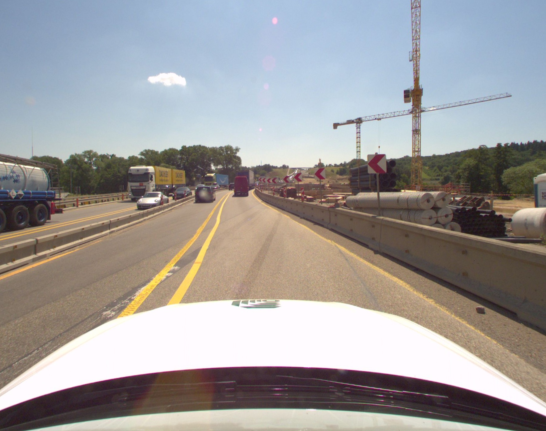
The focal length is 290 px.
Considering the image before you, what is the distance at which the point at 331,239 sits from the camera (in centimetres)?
868

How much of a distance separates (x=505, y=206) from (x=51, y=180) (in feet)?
117

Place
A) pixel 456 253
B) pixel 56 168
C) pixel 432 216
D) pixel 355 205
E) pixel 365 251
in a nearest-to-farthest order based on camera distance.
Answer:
pixel 456 253 < pixel 365 251 < pixel 432 216 < pixel 355 205 < pixel 56 168

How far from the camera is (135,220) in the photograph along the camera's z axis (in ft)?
43.5

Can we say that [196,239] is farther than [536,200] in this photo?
No

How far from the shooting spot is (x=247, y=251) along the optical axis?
23.5ft

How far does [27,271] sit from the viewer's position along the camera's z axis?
5564mm

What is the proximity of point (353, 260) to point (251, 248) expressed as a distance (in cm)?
253

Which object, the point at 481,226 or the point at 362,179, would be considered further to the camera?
the point at 362,179

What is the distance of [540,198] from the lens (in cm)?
1157

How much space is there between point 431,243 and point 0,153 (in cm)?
1522

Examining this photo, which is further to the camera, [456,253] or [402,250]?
[402,250]

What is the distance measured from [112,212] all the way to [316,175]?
14779 millimetres

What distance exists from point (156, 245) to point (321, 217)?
21.6 feet

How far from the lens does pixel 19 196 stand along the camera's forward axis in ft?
37.7

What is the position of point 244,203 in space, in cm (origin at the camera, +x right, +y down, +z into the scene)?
(-277, -115, 2749)

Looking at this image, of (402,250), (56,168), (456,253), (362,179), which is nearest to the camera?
(456,253)

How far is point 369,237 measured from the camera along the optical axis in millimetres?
7766

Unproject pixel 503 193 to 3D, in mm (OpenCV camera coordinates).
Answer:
(28452, -2793, 38586)

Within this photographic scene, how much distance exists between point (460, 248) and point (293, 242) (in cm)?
449

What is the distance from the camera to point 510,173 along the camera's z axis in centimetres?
7514

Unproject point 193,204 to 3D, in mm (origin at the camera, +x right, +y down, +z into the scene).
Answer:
(-7088, -954, 25735)

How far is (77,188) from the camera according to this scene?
24868 millimetres
